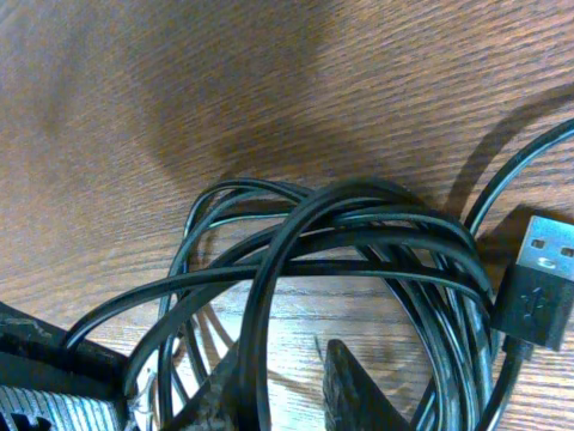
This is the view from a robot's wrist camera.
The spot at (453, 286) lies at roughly 9.7 cm from the camera.
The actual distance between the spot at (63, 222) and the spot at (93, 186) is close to 4.2 cm.
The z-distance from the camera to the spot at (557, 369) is 9.7 cm.
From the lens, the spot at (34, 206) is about 24.0 cm away.
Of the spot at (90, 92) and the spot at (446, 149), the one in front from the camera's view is the spot at (446, 149).
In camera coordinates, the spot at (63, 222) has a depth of 22.3 cm.
